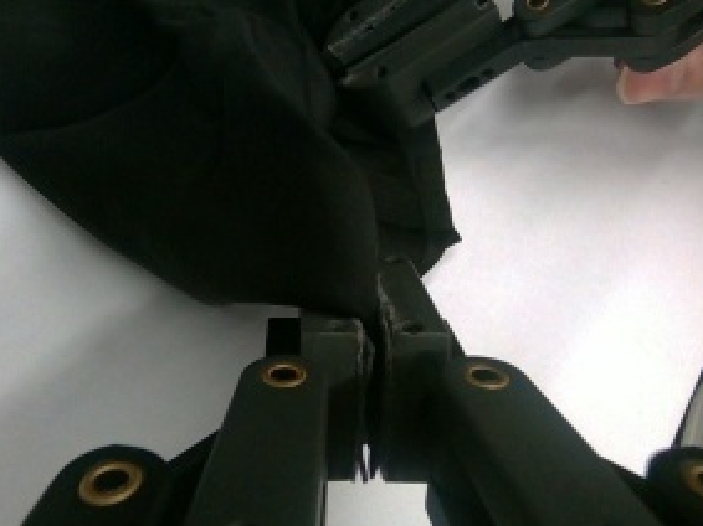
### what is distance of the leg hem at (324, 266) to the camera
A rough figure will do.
approximately 4 inches

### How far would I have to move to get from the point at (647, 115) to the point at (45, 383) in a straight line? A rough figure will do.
approximately 9 inches

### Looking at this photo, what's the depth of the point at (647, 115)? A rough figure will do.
approximately 9 inches

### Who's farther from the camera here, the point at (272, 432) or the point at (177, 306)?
the point at (177, 306)

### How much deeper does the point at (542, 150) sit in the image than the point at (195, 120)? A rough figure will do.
approximately 3 inches

